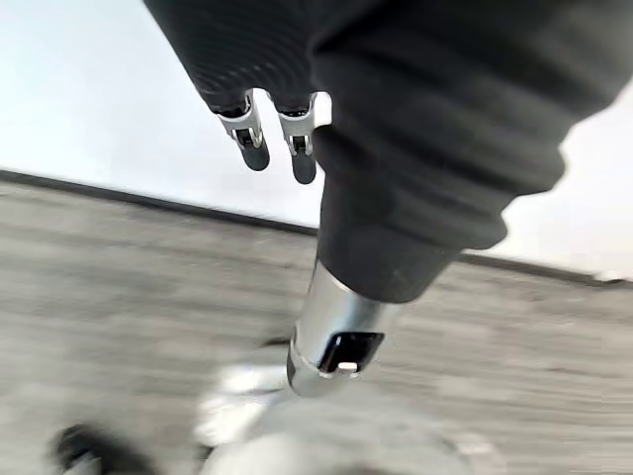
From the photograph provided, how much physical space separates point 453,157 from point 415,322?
1.946ft

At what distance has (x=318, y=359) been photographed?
8.4cm

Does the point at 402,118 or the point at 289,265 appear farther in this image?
the point at 289,265

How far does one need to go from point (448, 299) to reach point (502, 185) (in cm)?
62.4

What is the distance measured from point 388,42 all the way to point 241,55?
34mm

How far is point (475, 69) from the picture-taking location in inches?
1.70

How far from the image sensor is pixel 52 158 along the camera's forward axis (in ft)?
1.701

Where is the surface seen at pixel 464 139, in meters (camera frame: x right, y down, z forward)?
(0.022, -0.018, 0.049)

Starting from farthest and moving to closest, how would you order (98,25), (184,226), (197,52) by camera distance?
(184,226) → (98,25) → (197,52)

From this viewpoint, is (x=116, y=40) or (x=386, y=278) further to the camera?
(x=116, y=40)

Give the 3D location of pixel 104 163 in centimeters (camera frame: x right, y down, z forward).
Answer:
(-36.4, -15.0, 51.4)

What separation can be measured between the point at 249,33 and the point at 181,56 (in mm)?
24

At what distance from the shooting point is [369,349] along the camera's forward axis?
89 millimetres

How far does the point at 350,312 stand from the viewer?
0.077m

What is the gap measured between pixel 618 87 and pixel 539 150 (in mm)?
12

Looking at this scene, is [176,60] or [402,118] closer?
[402,118]

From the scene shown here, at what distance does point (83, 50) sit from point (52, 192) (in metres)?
0.303

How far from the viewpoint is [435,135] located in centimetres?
5.0

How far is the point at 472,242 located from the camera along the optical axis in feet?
0.210

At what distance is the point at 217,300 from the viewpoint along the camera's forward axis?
0.546 metres

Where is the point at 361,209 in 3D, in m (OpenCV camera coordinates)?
(0.008, -0.009, 0.062)

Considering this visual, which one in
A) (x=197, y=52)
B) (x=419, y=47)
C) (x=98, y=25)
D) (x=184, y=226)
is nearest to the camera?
(x=419, y=47)

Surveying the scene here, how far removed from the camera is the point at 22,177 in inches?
20.87
